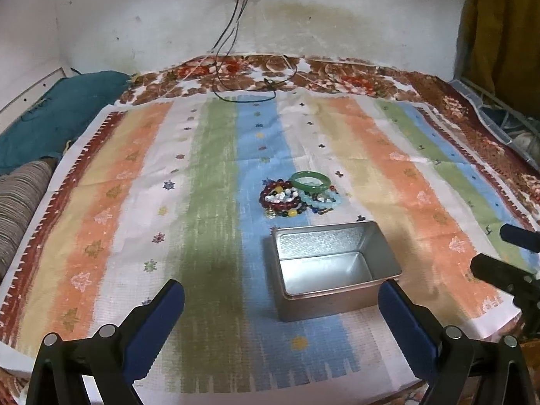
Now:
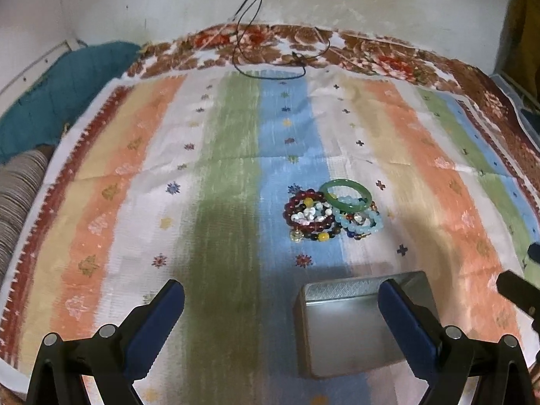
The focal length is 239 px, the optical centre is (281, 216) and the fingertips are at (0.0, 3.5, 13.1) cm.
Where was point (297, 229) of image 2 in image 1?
[270, 209]
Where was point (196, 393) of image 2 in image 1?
[188, 341]
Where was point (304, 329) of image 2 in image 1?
[280, 281]
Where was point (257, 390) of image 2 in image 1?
[242, 332]
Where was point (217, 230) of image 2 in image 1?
[205, 212]
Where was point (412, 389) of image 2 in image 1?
[387, 330]
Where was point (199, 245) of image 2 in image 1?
[192, 223]
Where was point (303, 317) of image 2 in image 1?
[278, 272]
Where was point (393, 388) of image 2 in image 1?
[369, 329]
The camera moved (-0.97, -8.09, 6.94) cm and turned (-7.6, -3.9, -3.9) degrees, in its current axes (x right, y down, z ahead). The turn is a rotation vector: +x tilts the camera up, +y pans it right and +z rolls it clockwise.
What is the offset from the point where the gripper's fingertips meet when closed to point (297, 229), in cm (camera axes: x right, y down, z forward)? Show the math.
In image 1: (270, 209)
Lens distortion: small
Corrected for the turn = (270, 209) rotated by (7.6, 3.9, 3.9) degrees = (288, 177)
Disparity in y = 177 − 229 = -52 px
Pixels from centre = 177 − 216 = -39 px
Depth = (focal length × move down − pixels from centre × move ahead) / disparity = (239 × (-8.09) − (-39) × 6.94) / (-52) = (-1933.51 − (-270.66)) / (-52) = -1662.85 / (-52) = 32.0 cm
Right of the camera = (x − centre x) × depth / focal length = (297 − 281) × 32.0 / 239 = 2.1 cm
Down from the camera = (y − centre y) × depth / focal length = (229 − 216) × 32.0 / 239 = 1.7 cm
Offset = (right, down, depth) − fingertips = (2.1, 1.7, 32.0) − (0.0, 3.5, 13.1) = (2.1, -1.8, 18.9) cm
Between the fingers? no
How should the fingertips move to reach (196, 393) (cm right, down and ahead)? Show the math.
In image 1: (188, 341)
Lens distortion: too large to triangulate
Depth ≈ 18.7 cm
Right of the camera ≈ -8.8 cm
Down from the camera ≈ 18.5 cm
Offset = (right, down, depth) − fingertips = (-8.8, 18.5, 18.7) − (0.0, 3.5, 13.1) = (-8.8, 15.0, 5.6) cm
Between the fingers? no
